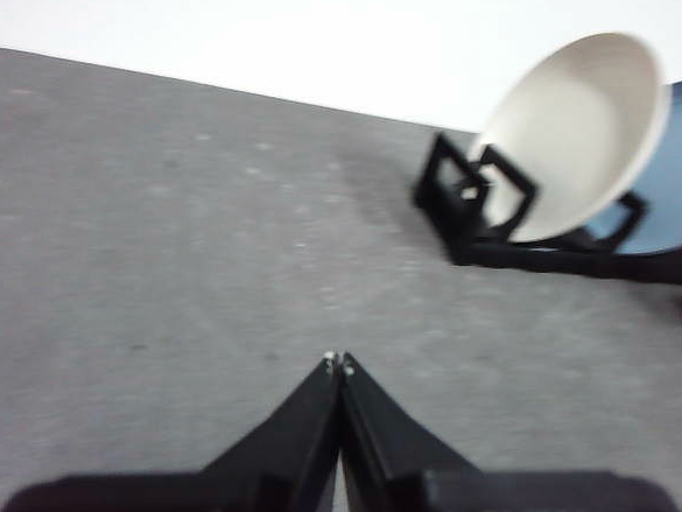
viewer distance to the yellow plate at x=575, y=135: 19.5 in
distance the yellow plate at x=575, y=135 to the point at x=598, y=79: 2.1 in
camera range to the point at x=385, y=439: 3.4 in
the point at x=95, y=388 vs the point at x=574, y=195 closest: the point at x=95, y=388
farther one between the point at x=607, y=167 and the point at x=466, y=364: the point at x=607, y=167
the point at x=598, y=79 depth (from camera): 19.2 in
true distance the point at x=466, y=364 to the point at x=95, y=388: 8.8 in
